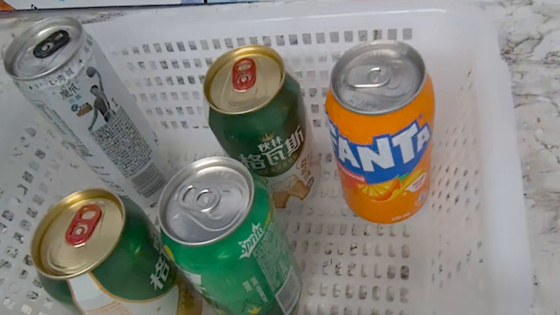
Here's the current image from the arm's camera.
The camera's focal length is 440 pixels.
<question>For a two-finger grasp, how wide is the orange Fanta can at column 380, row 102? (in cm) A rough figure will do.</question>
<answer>approximately 6 cm</answer>
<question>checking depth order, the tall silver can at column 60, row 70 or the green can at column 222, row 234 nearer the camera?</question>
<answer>the green can</answer>
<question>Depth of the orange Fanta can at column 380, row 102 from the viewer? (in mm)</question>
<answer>approximately 242 mm</answer>
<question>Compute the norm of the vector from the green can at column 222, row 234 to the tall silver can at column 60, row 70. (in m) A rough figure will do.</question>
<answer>approximately 0.14 m</answer>
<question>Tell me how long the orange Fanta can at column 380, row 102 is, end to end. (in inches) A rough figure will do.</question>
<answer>approximately 5 in</answer>
